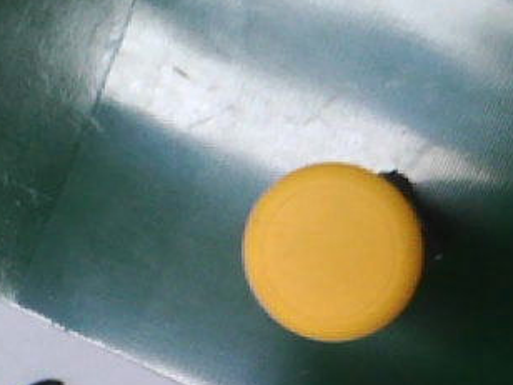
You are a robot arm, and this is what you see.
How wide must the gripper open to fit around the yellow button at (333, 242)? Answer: 3.2 centimetres
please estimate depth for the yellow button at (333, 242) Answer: 14.3 centimetres
